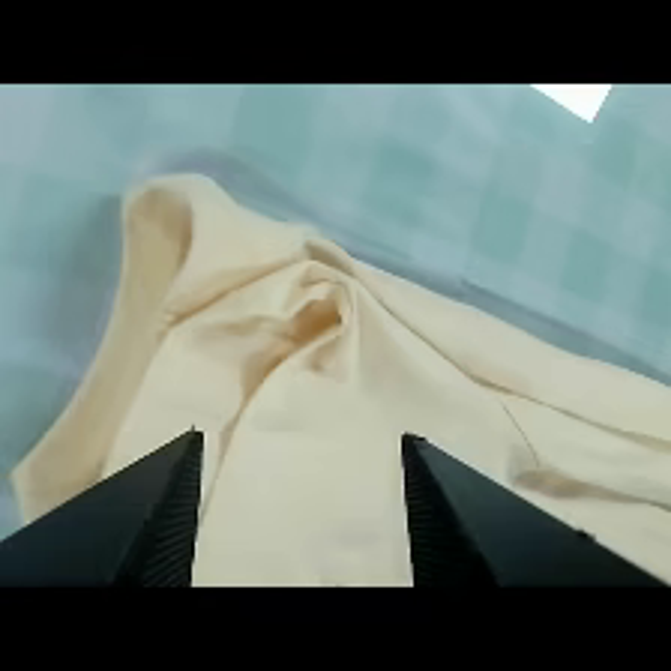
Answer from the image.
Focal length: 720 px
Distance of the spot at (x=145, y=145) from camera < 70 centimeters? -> Yes
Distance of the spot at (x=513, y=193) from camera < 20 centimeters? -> No
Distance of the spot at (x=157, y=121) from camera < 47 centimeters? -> Yes
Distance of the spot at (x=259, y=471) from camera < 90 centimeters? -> Yes
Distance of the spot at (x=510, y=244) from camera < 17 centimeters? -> No
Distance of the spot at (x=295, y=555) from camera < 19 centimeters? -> No
